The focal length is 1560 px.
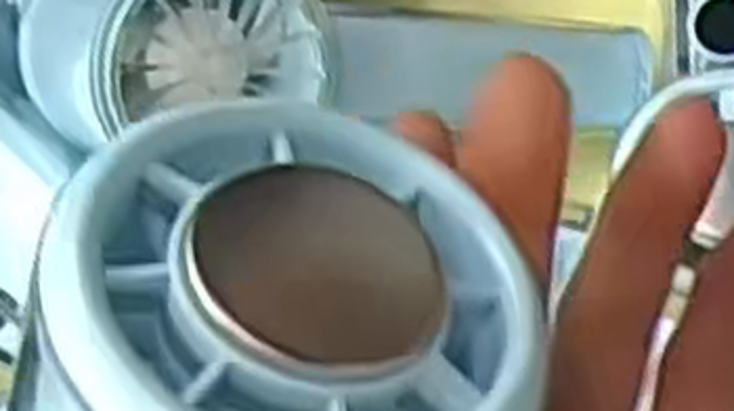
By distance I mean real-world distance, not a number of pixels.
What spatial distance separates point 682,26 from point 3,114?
6.74 inches

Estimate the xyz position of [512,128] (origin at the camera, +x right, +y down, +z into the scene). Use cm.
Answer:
(1.8, -1.0, 19.8)

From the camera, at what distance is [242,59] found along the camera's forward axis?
35.9cm

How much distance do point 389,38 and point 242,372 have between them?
214 mm

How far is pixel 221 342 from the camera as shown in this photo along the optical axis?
0.543 feet

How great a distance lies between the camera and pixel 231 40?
1.174 feet

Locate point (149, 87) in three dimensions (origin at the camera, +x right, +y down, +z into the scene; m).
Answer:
(-0.048, -0.026, 0.349)

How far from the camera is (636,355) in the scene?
231 millimetres

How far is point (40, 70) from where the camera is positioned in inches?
14.64

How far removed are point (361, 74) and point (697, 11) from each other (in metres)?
0.09

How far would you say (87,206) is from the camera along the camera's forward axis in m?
0.17

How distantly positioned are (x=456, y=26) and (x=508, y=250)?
0.654ft

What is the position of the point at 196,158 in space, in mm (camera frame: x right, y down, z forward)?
(-20, -6, 186)

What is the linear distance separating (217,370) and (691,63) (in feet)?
0.84

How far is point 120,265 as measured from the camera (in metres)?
0.18

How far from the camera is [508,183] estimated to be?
7.78 inches

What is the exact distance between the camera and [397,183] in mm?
192
